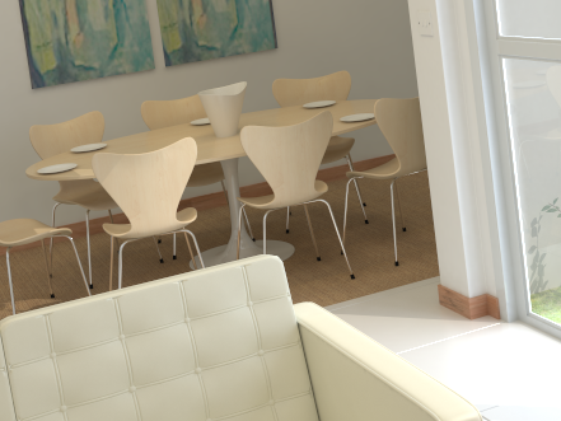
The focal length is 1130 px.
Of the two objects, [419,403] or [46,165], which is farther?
[46,165]

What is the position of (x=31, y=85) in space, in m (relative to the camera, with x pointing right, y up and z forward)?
(-1.62, 0.81, 7.33)

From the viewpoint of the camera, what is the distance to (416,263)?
20.0 ft

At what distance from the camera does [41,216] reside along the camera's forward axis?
24.7 feet

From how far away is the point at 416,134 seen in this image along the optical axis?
6.09m

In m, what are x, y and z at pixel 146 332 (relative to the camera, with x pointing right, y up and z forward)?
(-0.35, -0.32, 3.09)

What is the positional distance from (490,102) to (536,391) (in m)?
1.24

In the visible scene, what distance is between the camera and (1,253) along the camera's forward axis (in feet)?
24.5

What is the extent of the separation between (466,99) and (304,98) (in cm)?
242

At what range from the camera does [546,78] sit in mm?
4473

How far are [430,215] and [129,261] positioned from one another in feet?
6.07

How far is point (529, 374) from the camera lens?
451 centimetres

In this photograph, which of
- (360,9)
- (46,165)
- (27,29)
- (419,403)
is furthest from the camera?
(360,9)

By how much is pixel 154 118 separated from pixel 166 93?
2.25 ft

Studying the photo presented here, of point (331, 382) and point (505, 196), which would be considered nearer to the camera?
point (331, 382)

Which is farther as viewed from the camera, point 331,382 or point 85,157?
point 85,157

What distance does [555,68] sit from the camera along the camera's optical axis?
14.4 feet

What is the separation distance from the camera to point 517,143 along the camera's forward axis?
478cm

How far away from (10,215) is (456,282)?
3.39m

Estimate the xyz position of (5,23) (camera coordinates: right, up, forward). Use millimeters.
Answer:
(-1769, 1199, 7213)

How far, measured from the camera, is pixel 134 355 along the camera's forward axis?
3.07 m

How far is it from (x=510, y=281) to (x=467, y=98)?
828 mm

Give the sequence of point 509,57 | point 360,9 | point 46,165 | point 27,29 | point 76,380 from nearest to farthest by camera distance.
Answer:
1. point 76,380
2. point 509,57
3. point 46,165
4. point 27,29
5. point 360,9
